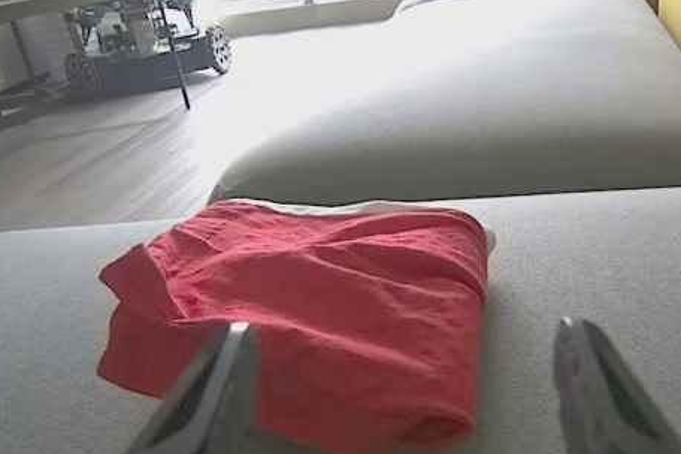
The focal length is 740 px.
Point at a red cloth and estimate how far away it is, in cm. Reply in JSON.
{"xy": [356, 285], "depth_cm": 30.3}
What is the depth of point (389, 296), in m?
0.300
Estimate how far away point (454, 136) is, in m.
0.740
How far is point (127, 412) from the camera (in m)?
0.338
